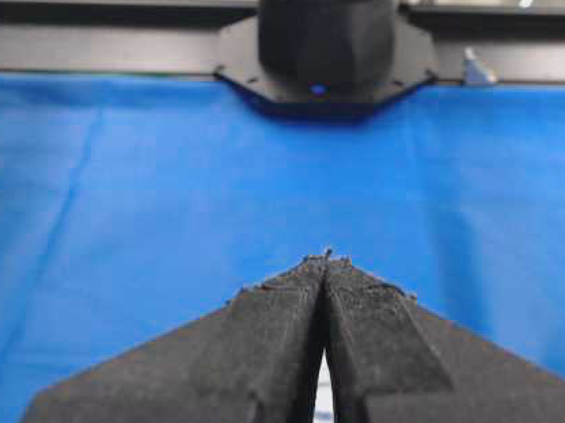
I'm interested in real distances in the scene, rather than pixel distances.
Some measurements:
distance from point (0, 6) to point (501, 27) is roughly 555 mm
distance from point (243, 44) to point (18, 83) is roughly 220 mm
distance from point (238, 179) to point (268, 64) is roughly 172 mm
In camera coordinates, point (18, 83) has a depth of 817 mm.
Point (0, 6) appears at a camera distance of 968 mm.
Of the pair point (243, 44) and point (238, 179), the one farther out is point (243, 44).
